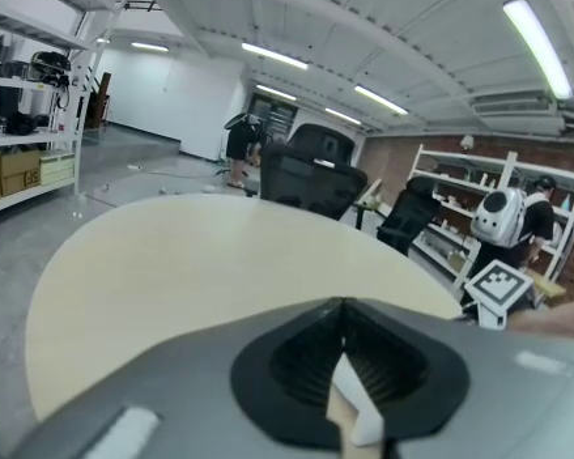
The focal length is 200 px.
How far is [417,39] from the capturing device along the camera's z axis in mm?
1201

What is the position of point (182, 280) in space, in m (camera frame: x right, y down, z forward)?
(-0.163, 0.080, 0.303)

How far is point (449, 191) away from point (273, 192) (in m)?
3.10

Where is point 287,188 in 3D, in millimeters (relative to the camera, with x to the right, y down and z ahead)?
(-3, -160, 780)

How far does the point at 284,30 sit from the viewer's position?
2.01 meters

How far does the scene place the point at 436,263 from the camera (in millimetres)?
2331

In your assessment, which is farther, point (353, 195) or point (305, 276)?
point (353, 195)

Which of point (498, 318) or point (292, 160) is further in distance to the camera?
point (292, 160)

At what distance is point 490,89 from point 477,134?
1.06m

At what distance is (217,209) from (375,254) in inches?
19.77

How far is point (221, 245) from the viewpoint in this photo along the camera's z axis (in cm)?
42.9

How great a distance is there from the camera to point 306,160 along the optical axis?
2.234ft

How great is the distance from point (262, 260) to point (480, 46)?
8.267 ft

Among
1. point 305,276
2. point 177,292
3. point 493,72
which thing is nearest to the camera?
point 177,292

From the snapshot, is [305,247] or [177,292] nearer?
[177,292]

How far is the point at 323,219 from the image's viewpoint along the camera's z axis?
0.79m

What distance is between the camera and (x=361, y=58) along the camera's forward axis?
2049mm

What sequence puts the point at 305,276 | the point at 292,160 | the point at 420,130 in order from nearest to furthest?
the point at 305,276, the point at 292,160, the point at 420,130

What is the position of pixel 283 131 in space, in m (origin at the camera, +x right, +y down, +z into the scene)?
(-0.159, -2.182, 4.145)

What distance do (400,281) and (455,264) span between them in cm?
225.9

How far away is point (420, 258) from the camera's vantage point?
241.1 cm

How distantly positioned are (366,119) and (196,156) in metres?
3.81

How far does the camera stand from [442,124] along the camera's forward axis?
8.913 feet
